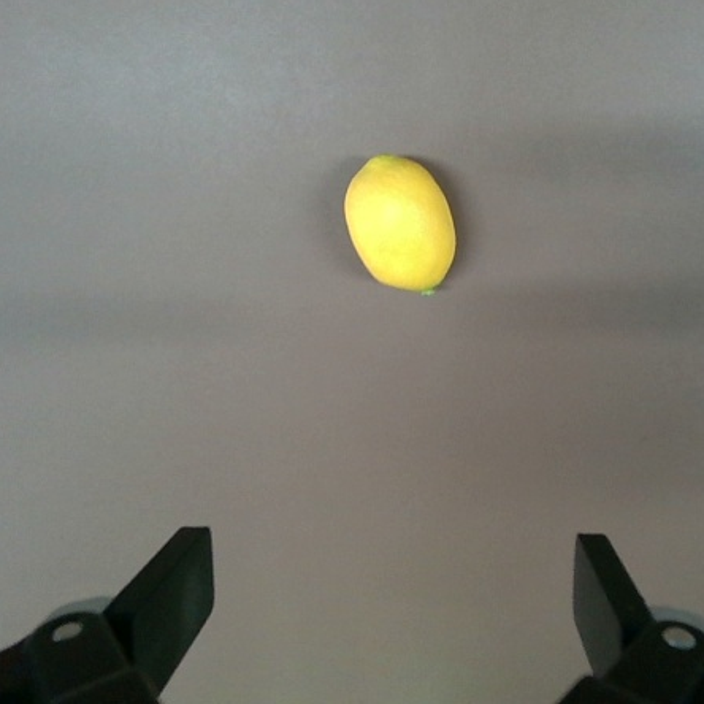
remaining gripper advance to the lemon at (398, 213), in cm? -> 19.8
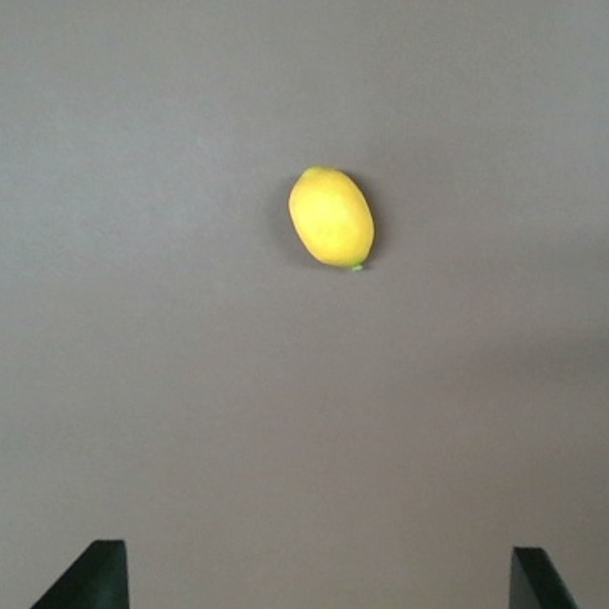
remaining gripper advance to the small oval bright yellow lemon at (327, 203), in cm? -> 36.8
